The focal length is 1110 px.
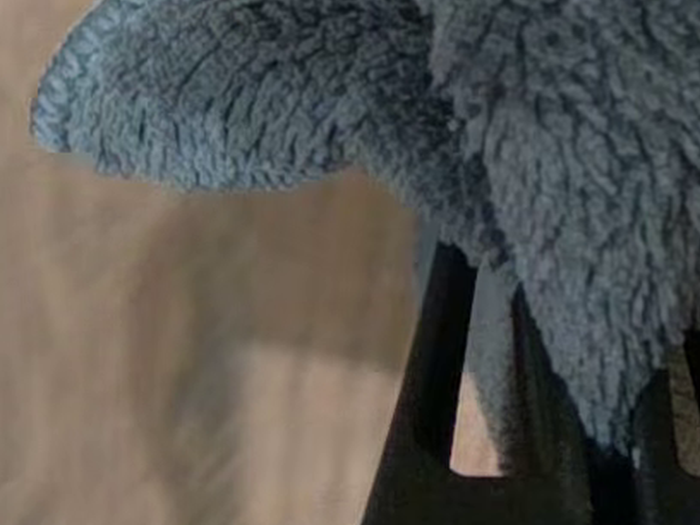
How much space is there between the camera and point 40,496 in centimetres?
29.7

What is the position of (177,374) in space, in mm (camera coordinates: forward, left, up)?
(272, 41, -26)

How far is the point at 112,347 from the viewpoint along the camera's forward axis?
0.893 feet

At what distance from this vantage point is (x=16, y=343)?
27.7 centimetres

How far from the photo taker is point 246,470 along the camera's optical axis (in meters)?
0.281

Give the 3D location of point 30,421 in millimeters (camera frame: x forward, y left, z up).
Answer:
(287, 79, -38)

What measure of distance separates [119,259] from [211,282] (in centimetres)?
2.2

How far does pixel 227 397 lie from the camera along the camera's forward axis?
272 mm

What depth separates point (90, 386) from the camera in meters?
0.279

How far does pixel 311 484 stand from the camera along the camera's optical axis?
0.279m

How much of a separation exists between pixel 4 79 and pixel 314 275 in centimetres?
8.0

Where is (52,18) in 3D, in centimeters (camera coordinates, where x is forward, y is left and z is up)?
(23.7, 6.3, 5.2)

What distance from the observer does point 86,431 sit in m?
0.285

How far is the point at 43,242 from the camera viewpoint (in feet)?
0.862
